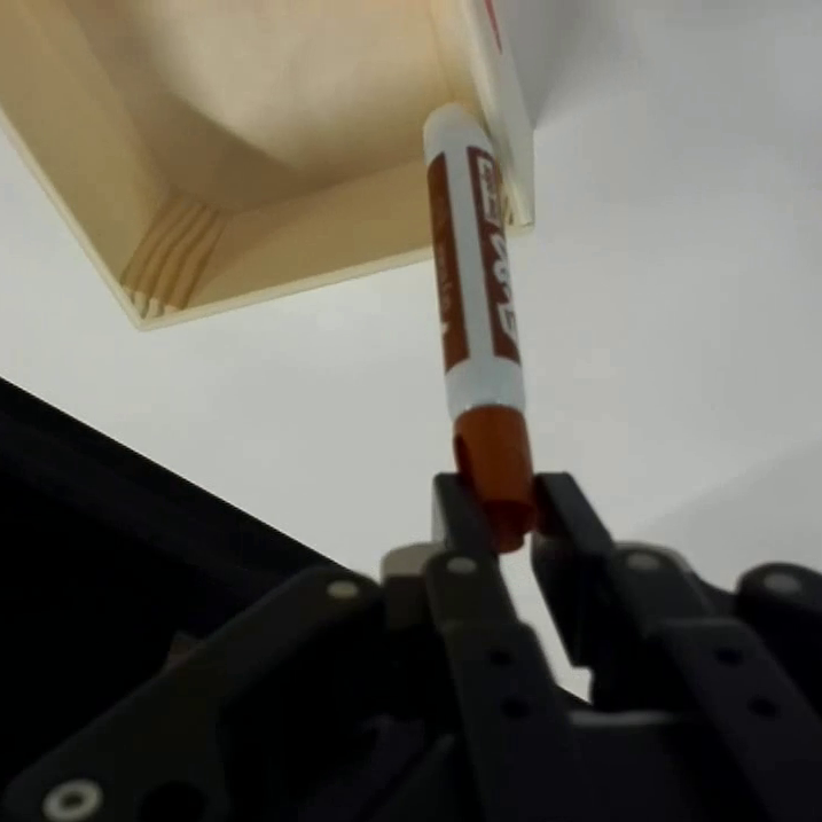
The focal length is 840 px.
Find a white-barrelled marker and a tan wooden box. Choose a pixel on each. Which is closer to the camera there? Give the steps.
White-barrelled marker: pixel (472, 264), depth ≈ 19.0 cm
Tan wooden box: pixel (330, 234), depth ≈ 26.7 cm
Comparison: 19.0 < 26.7
Answer: white-barrelled marker
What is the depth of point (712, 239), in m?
0.29
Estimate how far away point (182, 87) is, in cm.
27.8
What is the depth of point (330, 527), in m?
0.44
